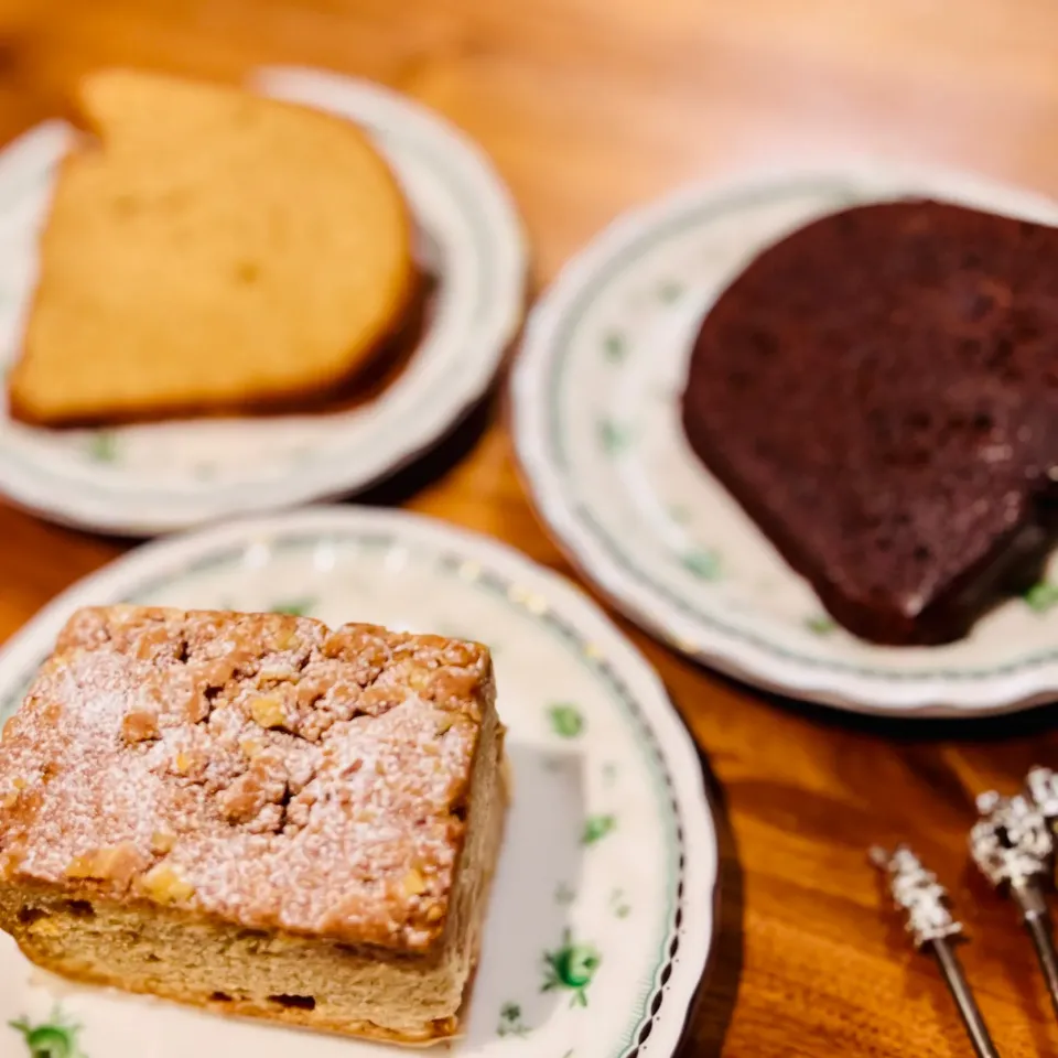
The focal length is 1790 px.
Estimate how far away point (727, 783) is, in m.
0.35
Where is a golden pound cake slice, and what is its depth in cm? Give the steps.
Location: (207, 255)
Opposite edges: (25, 334), (392, 175)
Apparent size = sqrt((392 - 25)^2 + (334 - 175)^2) = 400 px
Physical size: about 9.5 cm
Depth = focal length * physical size / apparent size = 1790 * 9.5 / 400 = 42.5 cm
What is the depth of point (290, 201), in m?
0.43
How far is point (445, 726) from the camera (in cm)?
30.1
